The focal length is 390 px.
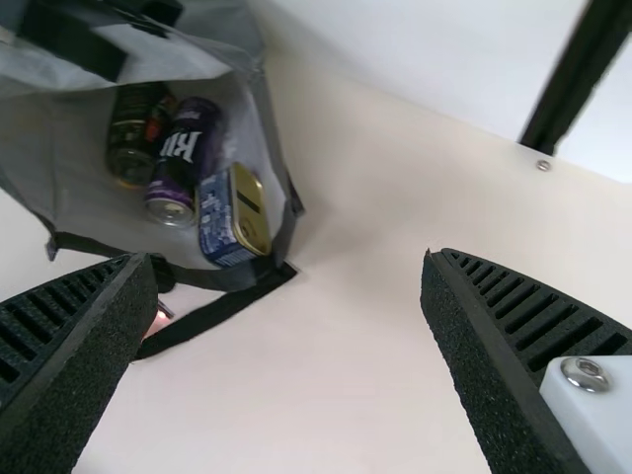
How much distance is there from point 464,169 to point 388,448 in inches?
11.66

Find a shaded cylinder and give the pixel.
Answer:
(133, 129)

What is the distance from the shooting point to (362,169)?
447 millimetres

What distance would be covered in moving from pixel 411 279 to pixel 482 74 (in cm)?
23.4

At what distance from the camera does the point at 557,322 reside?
7.9cm

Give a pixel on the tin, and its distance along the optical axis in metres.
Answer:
(233,215), 0.359 metres

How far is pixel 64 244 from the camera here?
310 mm

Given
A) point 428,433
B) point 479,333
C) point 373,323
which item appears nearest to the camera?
point 479,333

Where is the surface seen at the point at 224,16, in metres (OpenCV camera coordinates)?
(-0.073, -0.175, 0.306)

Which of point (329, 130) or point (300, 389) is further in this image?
point (329, 130)

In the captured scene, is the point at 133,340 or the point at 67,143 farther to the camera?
the point at 67,143

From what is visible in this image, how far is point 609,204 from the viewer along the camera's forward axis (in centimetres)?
39.4

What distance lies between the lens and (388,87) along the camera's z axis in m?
0.50

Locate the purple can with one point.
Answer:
(178, 174)

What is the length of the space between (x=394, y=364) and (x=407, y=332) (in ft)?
0.10

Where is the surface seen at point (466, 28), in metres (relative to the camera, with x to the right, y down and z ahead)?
(0.150, -0.208, 0.383)

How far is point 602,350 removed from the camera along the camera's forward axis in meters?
0.07

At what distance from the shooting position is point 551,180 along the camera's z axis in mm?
416

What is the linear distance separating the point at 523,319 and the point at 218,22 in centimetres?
31.5

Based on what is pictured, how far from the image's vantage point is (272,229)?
1.287ft
